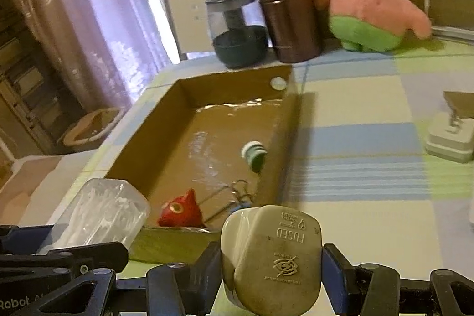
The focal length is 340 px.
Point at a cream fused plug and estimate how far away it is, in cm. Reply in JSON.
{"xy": [273, 264], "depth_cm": 12.2}
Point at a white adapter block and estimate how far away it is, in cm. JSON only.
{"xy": [450, 137], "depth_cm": 36.2}
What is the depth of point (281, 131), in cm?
42.6
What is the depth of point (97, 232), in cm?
18.5
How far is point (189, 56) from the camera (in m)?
1.550
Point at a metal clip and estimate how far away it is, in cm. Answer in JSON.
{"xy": [239, 194], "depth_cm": 41.8}
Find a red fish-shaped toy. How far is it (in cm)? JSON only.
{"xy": [180, 212], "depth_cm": 32.6}
